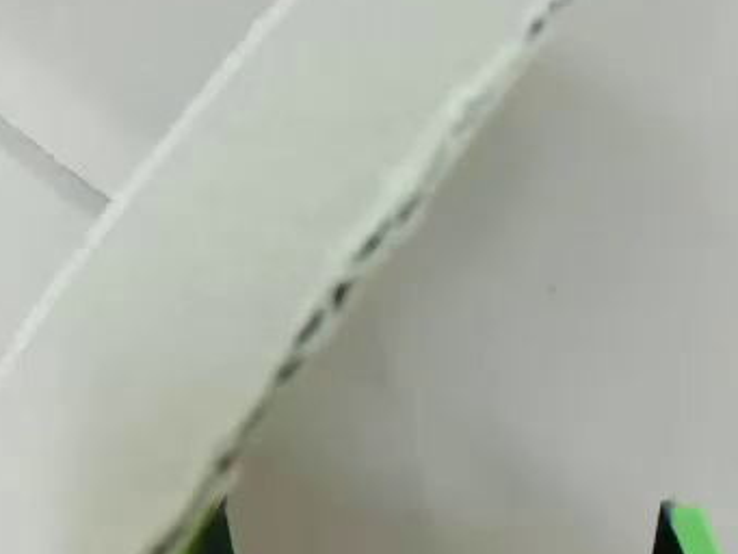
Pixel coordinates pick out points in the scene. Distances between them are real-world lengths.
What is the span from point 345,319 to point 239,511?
0.07 m

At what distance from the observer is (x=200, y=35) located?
27.3 centimetres

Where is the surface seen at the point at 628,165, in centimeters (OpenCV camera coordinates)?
(9.7, -4.2, 27.8)

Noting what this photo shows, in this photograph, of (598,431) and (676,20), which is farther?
(676,20)

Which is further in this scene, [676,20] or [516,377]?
[676,20]

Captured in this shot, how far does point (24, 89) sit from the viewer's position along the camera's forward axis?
26.5 centimetres

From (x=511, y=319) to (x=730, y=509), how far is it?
110 millimetres

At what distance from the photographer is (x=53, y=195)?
0.26 metres

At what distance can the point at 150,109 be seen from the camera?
0.27 meters

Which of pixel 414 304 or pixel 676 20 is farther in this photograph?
pixel 676 20

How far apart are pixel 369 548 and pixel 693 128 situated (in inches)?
7.87

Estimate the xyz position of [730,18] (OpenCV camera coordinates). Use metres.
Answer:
(0.154, -0.113, 0.295)

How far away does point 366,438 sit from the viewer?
0.25 meters

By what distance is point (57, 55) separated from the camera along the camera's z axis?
10.55 inches

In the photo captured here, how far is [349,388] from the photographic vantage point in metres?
0.26

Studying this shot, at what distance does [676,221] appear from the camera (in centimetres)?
27.5

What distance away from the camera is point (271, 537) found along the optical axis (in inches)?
9.62

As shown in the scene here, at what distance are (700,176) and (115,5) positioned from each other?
9.22 inches

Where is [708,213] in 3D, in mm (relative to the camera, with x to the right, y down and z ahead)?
(130, -25, 276)

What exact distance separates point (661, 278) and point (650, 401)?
4.6 cm

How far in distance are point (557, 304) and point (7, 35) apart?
23.1cm
